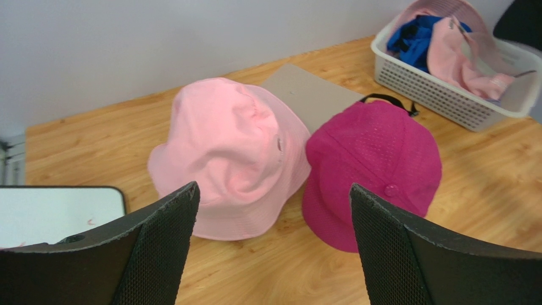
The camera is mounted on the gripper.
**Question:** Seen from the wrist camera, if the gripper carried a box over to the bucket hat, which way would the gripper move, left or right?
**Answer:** left

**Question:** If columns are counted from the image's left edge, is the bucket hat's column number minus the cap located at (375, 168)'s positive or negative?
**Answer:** negative

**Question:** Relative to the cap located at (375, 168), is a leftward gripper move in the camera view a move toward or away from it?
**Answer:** away from

